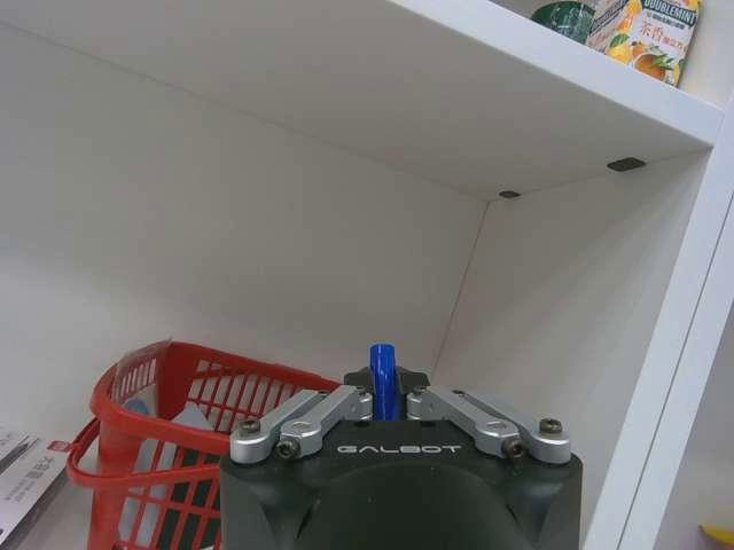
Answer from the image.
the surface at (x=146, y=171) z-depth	15.2in
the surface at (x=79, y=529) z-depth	11.6in
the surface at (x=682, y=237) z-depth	8.4in
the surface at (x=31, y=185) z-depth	14.7in
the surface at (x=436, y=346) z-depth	17.6in
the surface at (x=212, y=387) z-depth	15.7in
